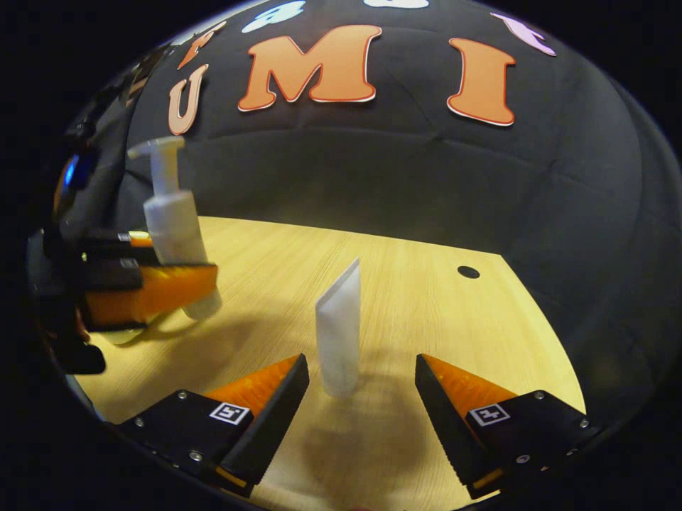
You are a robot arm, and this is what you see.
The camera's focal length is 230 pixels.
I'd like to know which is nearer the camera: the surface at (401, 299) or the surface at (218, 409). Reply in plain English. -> The surface at (218, 409), by the look of it.
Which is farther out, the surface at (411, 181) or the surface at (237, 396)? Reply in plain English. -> Probably the surface at (411, 181).
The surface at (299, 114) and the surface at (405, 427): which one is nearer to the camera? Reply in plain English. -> The surface at (405, 427) is in front.
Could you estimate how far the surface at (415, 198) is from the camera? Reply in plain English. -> The surface at (415, 198) sits about 49.3 centimetres away.
